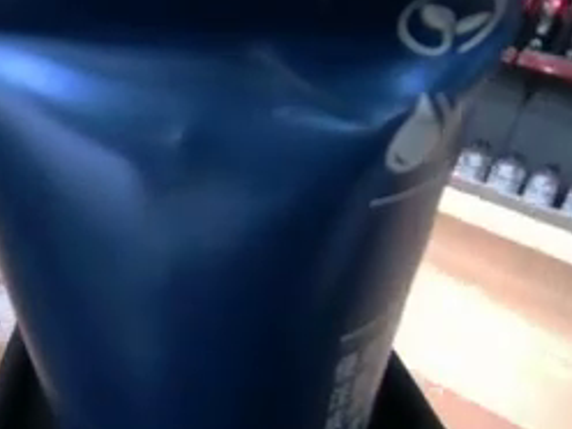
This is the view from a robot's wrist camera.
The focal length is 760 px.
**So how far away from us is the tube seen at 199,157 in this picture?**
4.7 centimetres.

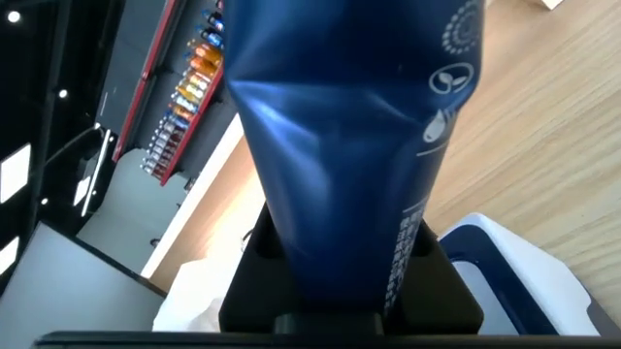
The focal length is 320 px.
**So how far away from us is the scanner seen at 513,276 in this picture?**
12.4 centimetres.

